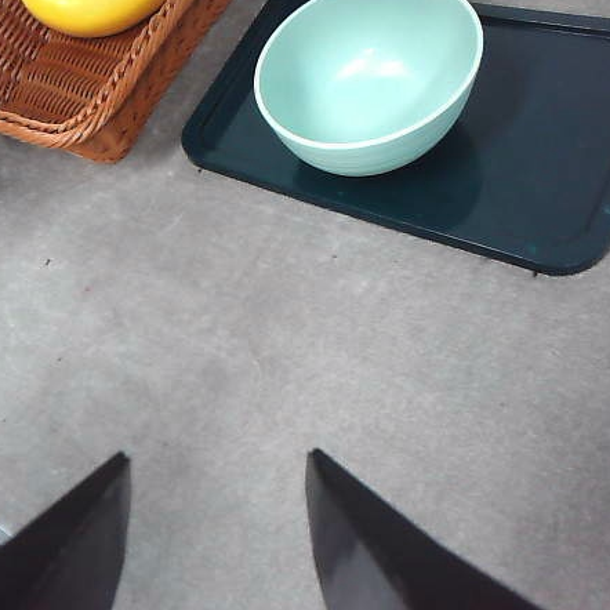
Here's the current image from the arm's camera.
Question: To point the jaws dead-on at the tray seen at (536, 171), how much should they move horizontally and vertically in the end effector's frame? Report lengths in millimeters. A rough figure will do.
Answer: right 171 mm / up 26 mm

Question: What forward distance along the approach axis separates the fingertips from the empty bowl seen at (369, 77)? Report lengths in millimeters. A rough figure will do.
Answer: 313 mm

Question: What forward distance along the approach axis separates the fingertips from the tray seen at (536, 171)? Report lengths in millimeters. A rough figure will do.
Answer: 237 mm

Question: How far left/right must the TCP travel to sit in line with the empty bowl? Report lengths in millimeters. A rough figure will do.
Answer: right 95 mm

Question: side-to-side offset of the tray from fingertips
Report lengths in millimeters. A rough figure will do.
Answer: right 171 mm

